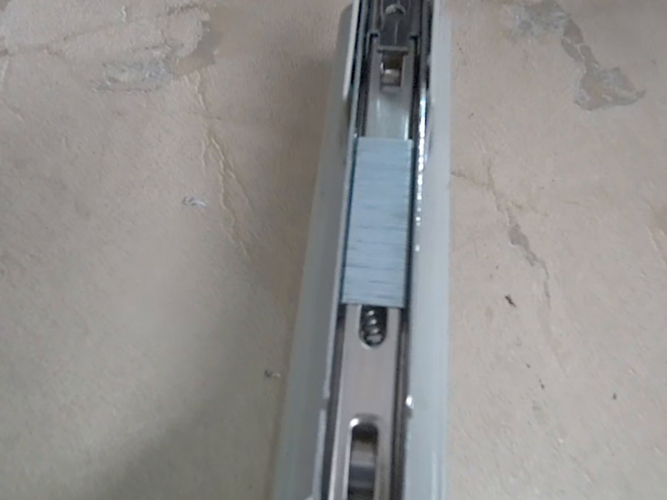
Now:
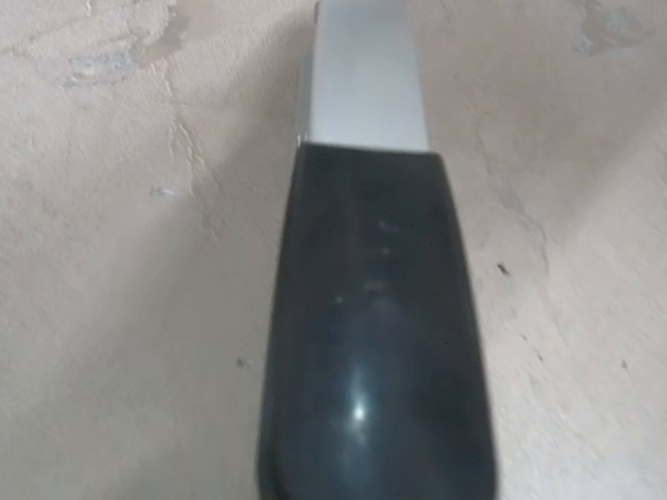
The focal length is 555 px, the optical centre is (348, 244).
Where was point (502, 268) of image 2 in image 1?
[509, 300]
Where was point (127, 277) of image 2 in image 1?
[159, 283]
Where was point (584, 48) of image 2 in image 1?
[583, 101]
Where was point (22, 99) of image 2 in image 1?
[56, 98]
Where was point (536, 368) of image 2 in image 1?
[538, 394]
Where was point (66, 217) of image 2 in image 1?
[99, 219]
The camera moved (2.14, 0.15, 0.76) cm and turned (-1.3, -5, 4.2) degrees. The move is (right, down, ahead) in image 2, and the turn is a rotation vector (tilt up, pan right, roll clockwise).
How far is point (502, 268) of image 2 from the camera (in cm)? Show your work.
Same point in image 1: (509, 300)
Lens distortion: small
With the camera's turn undone = (509, 300) rotated by (1.3, 5, -4.2) degrees = (566, 275)
Shift in x = 566 − 502 = 64 px
Pixels from centre = 566 − 348 = 218 px
Depth = (focal length × move right − pixels from centre × move ahead) / shift = (555 × 2.14 − 218 × 0.76) / 64 = (1187.7 − 165.68) / 64 = 1022.02 / 64 = 16.0 cm
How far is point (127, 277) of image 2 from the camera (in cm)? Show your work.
Same point in image 1: (159, 283)
Lens distortion: small
With the camera's turn undone = (159, 283) rotated by (1.3, 5, -4.2) degrees = (215, 281)
Shift in x = 215 − 127 = 88 px
Pixels from centre = 215 − 348 = -133 px
Depth = (focal length × move right − pixels from centre × move ahead) / shift = (555 × 2.14 − (-133) × 0.76) / 88 = (1187.7 − (-101.08)) / 88 = 1288.78 / 88 = 14.6 cm
